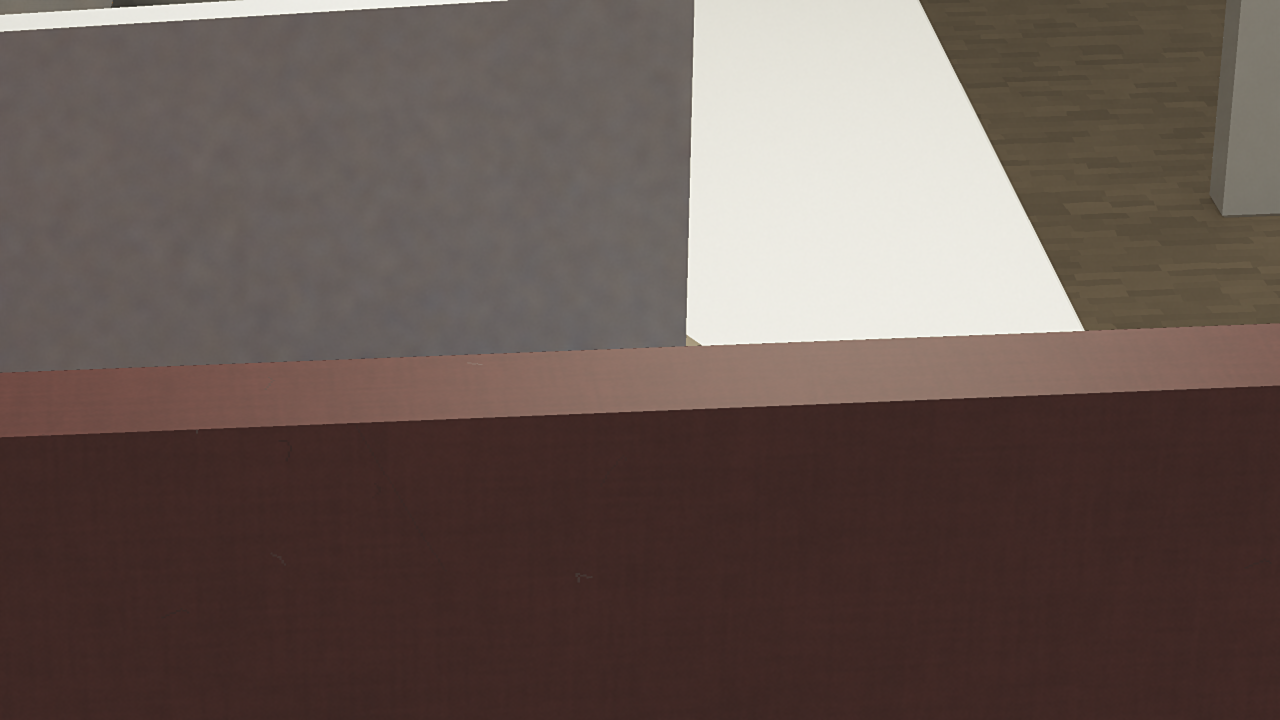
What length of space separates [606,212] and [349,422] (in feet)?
1.876

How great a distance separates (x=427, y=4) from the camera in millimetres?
1094

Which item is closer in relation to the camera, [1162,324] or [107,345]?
[107,345]

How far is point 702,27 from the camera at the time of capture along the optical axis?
5.501 feet

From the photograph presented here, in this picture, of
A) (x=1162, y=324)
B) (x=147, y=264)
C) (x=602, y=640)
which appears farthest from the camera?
(x=1162, y=324)

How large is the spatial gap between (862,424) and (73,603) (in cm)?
11.4

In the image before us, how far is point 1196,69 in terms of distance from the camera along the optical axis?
356.4cm

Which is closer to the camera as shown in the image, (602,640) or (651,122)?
(602,640)

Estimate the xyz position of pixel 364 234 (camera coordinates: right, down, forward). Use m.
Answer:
(-0.076, -0.035, 1.120)

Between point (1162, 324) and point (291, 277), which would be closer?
point (291, 277)

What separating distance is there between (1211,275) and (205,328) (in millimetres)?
2137

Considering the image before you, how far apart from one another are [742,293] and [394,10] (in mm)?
377

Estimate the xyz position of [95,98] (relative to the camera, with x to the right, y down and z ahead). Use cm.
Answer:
(-14.6, -7.0, 108.5)

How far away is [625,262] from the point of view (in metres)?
1.140

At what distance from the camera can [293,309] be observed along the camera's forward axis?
3.691ft

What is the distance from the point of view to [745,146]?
1566mm

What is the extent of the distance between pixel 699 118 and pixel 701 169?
0.050 metres

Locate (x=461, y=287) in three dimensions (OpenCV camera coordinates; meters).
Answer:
(-0.050, -0.020, 1.133)

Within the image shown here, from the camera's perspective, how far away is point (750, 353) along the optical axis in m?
0.585

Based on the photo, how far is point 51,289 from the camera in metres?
1.107

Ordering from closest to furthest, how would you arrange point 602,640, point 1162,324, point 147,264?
point 602,640 → point 147,264 → point 1162,324

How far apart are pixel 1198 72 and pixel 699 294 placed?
217.5 centimetres

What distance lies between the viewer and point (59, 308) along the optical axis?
1110 mm
